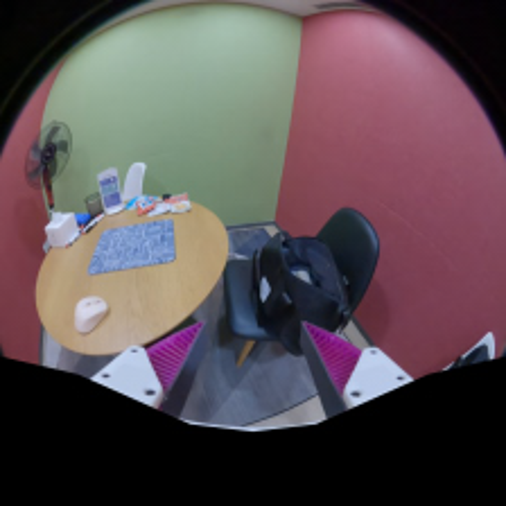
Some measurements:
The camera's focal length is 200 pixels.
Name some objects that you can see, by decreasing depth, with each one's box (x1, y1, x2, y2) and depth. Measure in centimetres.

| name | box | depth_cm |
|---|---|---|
| white chair | [122, 163, 147, 203] | 109.2 |
| snack packet | [165, 192, 192, 212] | 81.3 |
| snack packet | [147, 201, 172, 217] | 75.8 |
| snack packet | [136, 197, 156, 217] | 73.8 |
| black chair | [224, 208, 380, 366] | 73.0 |
| dark cup | [84, 192, 104, 217] | 64.3 |
| blue patterned placemat | [88, 219, 176, 276] | 56.6 |
| black backpack | [253, 233, 350, 355] | 51.9 |

